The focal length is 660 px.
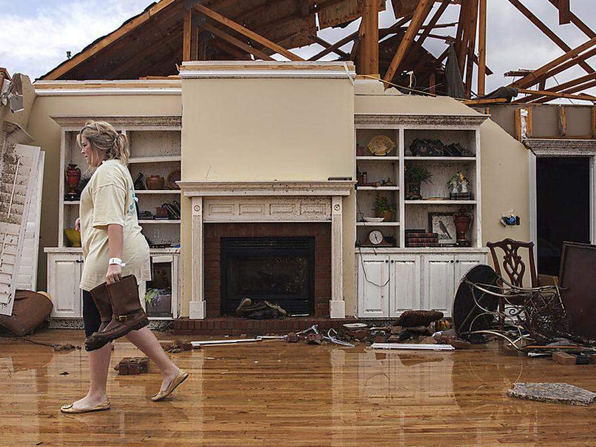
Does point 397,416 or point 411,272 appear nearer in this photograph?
point 397,416

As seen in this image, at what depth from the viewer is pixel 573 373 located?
4.40m

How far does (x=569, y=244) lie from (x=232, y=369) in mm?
3159

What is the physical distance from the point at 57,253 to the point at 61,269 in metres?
0.17

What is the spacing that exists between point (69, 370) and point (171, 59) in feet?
22.0

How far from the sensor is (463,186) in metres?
7.30

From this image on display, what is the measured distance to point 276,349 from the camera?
543 centimetres

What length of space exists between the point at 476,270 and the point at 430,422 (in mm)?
2894

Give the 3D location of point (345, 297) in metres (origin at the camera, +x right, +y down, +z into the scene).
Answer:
(0.48, 0.76, 6.68)

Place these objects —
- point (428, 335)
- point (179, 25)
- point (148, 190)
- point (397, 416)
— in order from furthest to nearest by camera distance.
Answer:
point (179, 25) → point (148, 190) → point (428, 335) → point (397, 416)

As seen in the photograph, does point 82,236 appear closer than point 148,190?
Yes

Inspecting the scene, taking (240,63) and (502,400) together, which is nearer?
(502,400)

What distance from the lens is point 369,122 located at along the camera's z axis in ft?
23.1

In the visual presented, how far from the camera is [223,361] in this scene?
4847mm

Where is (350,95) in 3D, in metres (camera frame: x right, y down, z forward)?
(0.54, -1.31, 6.68)

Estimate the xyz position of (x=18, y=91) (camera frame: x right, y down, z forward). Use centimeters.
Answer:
(-264, -125, 619)

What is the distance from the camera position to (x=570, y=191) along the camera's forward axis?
410 inches

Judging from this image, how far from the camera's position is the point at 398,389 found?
153 inches

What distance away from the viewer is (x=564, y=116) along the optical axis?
25.1 feet

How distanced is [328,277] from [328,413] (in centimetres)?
334

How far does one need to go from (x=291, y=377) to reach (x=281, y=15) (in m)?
7.26

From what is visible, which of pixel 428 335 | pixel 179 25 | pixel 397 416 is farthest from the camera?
pixel 179 25

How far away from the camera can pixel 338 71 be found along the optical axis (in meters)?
6.66
